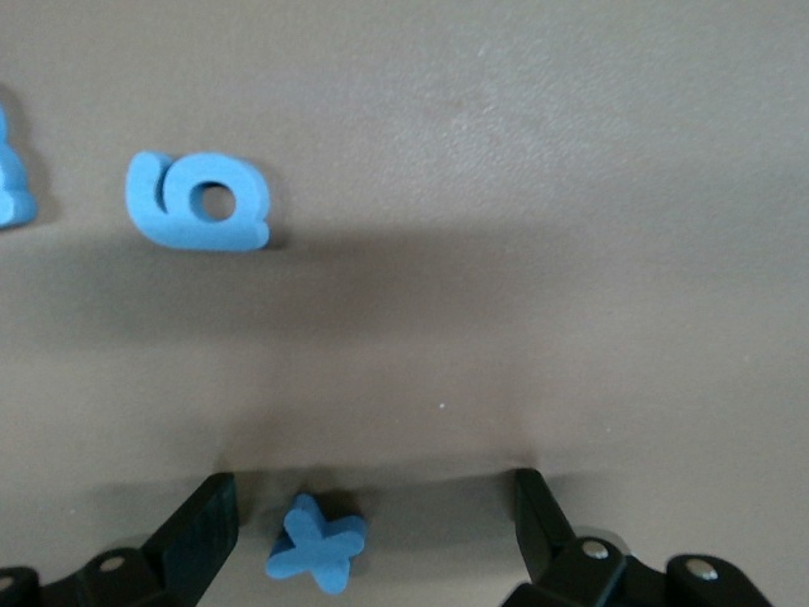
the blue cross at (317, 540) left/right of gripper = left
